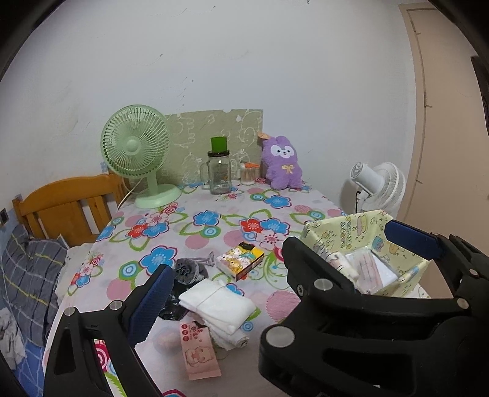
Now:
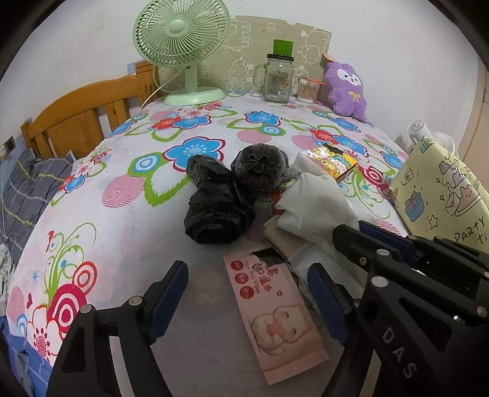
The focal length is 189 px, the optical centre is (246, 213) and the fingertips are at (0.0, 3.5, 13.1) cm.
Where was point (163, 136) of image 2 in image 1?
[136, 245]
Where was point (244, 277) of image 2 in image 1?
[186, 332]
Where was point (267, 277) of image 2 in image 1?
[196, 333]
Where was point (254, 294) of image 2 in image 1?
[188, 339]
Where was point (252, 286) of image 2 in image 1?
[189, 336]
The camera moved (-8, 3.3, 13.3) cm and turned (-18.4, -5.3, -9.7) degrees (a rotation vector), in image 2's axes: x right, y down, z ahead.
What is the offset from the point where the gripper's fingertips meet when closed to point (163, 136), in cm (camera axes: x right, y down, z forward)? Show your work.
Same point in image 1: (136, 245)
Lens distortion: too large to triangulate
Estimated depth: about 27.0 cm
Right of the camera: about -13.8 cm
Down from the camera: about -12.8 cm
From the fingertips = (right, down, depth) - fingertips = (-13.8, -12.8, 27.0) - (0.0, 3.5, 13.1) = (-13.8, -16.3, 13.9) cm
Would the fingertips close on that exact spot? no
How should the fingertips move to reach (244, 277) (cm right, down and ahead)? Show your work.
Same point in image 1: (186, 332)
Lens distortion: too large to triangulate
Estimated depth: about 11.9 cm
Right of the camera: about -0.1 cm
Down from the camera: about 4.2 cm
From the fingertips = (right, down, depth) - fingertips = (-0.1, 4.2, 11.9) - (0.0, 3.5, 13.1) = (-0.1, 0.7, -1.2) cm
Would the fingertips close on that exact spot? yes
